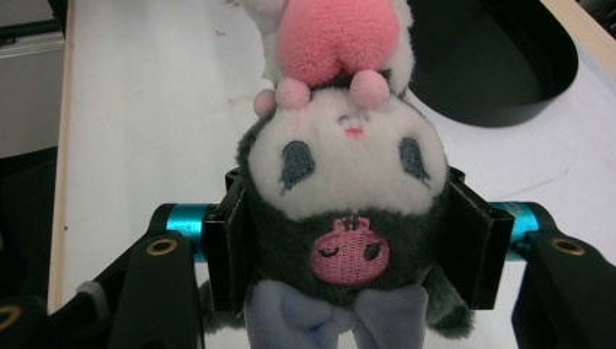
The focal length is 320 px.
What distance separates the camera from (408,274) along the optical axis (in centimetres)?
6.6

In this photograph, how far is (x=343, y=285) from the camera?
0.064 metres

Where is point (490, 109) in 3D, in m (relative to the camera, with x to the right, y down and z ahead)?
(0.146, -0.051, 0.252)

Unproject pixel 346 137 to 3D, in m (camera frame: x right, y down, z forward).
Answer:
(0.007, -0.007, 0.061)

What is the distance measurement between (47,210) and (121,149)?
0.187 m

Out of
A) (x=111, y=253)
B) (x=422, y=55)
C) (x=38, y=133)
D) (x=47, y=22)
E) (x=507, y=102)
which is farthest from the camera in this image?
(x=47, y=22)

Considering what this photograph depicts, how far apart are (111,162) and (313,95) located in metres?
0.248

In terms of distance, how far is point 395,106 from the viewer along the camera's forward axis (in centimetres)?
6.6

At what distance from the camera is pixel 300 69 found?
65 mm

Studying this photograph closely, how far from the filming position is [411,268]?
6.5 cm

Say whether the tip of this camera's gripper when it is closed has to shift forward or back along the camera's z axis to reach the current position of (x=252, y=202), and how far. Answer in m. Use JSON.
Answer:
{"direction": "back", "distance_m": 0.047}

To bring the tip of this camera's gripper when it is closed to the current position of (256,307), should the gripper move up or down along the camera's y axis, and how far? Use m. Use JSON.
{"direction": "down", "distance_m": 0.020}

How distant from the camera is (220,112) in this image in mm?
280

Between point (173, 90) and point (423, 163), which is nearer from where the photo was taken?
point (423, 163)

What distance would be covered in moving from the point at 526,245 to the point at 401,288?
3.1 cm

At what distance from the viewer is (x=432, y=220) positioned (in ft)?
0.216

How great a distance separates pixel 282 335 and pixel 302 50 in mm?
57

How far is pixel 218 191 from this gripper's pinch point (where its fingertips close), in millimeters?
155

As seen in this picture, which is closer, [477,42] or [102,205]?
[102,205]

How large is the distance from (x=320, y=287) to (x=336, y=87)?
0.042 m

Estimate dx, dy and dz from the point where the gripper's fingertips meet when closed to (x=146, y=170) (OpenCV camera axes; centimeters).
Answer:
(-13.9, -0.9, 14.0)

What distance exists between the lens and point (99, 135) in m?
0.267

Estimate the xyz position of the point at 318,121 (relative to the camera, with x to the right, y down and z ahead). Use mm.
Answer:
(2, -10, 63)

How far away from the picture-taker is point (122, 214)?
0.236 meters

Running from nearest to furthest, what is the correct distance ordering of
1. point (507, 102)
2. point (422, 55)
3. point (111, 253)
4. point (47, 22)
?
1. point (111, 253)
2. point (507, 102)
3. point (422, 55)
4. point (47, 22)

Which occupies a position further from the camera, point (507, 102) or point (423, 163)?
point (507, 102)

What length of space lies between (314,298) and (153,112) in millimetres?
267
